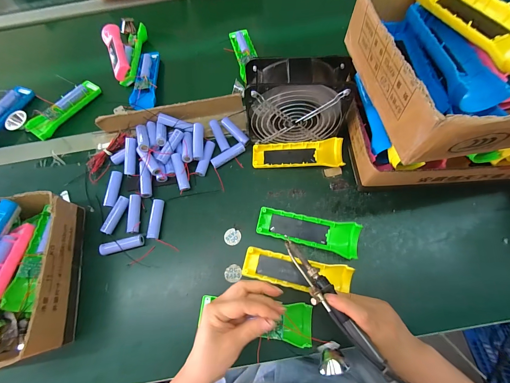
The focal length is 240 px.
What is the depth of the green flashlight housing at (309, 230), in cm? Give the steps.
Edges: (256, 224), (357, 242)
Actual size ≈ 16.0 cm
Size in pixels = √((357 - 256)² + (242 - 224)²) = 103 px
Depth = focal length · actual size / size in pixels = 240 · 16.0 / 103 = 37.3 cm
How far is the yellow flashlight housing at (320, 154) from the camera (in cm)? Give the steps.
Edges: (251, 160), (341, 151)
Actual size ≈ 16.0 cm
Size in pixels = √((341 - 251)² + (160 - 151)²) = 90 px
Depth = focal length · actual size / size in pixels = 240 · 16.0 / 90 = 42.7 cm
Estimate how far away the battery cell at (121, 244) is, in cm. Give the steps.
Edges: (98, 251), (144, 238)
Actual size ≈ 7.8 cm
Size in pixels = √((144 - 98)² + (251 - 238)²) = 48 px
Depth = focal length · actual size / size in pixels = 240 · 7.8 / 48 = 39.0 cm
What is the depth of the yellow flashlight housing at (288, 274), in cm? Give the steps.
Edges: (243, 262), (351, 283)
Actual size ≈ 16.2 cm
Size in pixels = √((351 - 243)² + (283 - 262)²) = 110 px
Depth = focal length · actual size / size in pixels = 240 · 16.2 / 110 = 35.3 cm
